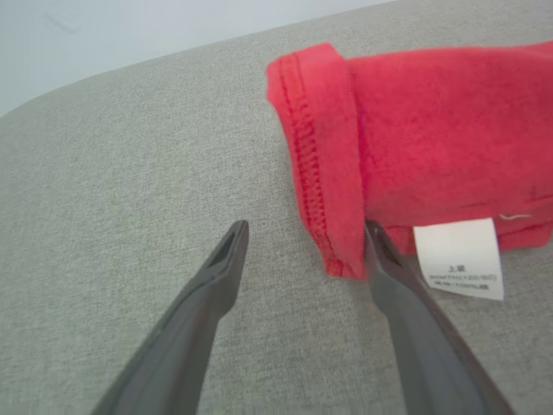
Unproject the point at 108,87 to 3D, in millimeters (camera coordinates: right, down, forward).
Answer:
(-161, -115, 278)

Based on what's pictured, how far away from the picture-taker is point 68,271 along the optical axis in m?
0.161

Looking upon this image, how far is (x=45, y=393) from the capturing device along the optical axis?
0.433 feet

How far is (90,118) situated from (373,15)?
0.268 metres

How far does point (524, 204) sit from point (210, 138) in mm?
168

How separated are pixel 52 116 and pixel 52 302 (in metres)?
0.201

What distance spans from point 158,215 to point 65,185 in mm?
88

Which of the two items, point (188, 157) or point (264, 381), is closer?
point (264, 381)

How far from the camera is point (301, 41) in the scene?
240 mm

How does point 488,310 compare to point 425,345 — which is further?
point 488,310

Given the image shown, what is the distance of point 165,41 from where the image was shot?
436 mm

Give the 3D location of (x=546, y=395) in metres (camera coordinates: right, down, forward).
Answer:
(0.096, 0.068, 0.089)

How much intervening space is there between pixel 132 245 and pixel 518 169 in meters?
0.174

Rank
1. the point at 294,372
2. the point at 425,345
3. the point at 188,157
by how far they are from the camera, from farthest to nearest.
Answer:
the point at 188,157, the point at 294,372, the point at 425,345

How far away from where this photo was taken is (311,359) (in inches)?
4.41

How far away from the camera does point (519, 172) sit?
0.079 m

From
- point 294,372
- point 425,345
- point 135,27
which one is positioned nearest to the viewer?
point 425,345

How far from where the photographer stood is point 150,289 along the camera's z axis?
143 millimetres

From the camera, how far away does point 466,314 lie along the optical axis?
4.16 inches

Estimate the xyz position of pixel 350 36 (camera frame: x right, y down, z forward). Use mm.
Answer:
(62, -144, 228)

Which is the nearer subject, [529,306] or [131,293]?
[529,306]

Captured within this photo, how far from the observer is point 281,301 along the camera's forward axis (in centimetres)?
12.5

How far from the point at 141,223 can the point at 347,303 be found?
0.391 feet
